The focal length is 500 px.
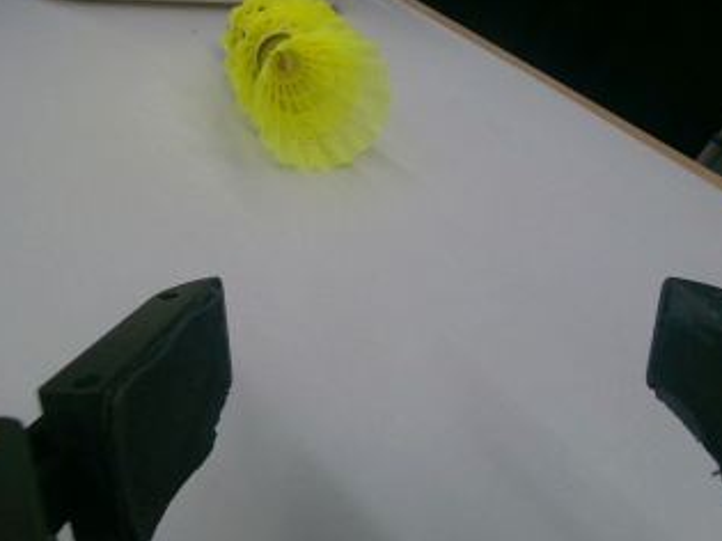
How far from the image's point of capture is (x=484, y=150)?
0.302 metres

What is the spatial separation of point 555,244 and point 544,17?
4.608 ft

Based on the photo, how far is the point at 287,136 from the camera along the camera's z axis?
0.237m

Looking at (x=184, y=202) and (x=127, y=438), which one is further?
(x=184, y=202)

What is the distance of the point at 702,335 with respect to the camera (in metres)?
0.076

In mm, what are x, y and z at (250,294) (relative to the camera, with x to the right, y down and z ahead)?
(-38, 8, 175)

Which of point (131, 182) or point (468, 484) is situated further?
point (131, 182)

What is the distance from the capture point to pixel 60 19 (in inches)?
11.27

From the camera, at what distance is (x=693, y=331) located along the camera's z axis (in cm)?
7.9

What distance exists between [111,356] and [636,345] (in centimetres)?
20.2

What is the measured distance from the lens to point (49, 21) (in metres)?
0.282

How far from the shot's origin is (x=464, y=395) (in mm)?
165

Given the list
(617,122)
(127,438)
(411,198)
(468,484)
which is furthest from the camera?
(617,122)

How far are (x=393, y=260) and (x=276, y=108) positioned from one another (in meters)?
0.094

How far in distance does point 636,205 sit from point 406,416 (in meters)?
0.232

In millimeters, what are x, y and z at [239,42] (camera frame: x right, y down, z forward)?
(-59, -113, 250)

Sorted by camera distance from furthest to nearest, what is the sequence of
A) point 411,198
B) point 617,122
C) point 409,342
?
1. point 617,122
2. point 411,198
3. point 409,342

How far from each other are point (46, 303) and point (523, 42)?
5.153 ft

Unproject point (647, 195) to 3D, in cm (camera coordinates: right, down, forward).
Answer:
(18.9, -4.9, 31.4)

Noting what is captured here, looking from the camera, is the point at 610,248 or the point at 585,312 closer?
the point at 585,312

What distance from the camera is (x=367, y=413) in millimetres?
152

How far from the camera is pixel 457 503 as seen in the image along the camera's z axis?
0.138 m

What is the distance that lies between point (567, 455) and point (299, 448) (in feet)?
0.284
